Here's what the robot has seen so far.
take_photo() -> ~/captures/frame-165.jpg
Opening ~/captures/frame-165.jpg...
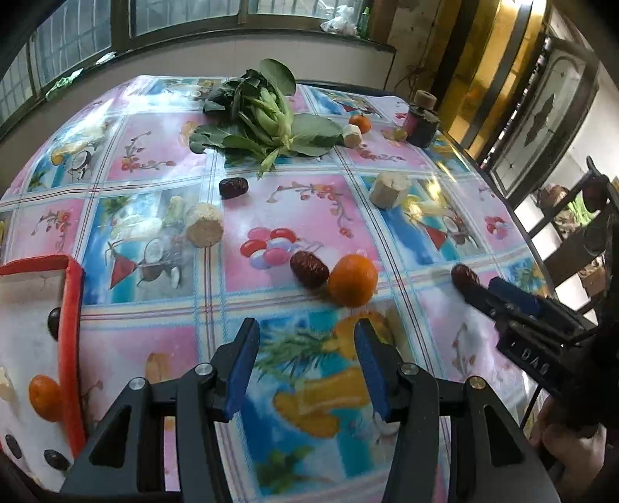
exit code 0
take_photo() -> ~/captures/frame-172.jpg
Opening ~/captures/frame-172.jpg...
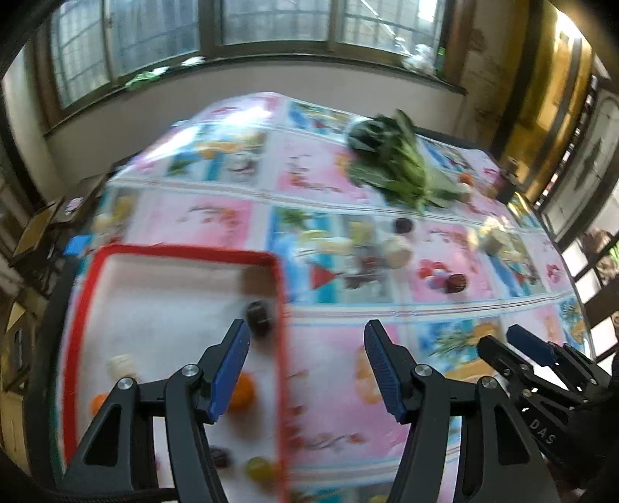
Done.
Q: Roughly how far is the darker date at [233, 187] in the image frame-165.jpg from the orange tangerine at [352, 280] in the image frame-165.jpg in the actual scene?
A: ~12.6cm
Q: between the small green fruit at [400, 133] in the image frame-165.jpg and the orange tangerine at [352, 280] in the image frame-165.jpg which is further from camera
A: the small green fruit
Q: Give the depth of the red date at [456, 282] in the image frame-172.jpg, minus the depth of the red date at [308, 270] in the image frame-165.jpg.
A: 5.4cm
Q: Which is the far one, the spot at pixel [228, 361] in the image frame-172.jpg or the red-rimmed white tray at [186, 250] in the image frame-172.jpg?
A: the red-rimmed white tray at [186, 250] in the image frame-172.jpg
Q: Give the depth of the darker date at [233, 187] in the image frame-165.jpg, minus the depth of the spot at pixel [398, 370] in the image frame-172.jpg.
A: 11.5cm
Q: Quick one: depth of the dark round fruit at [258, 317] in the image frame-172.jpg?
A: ~17.3cm
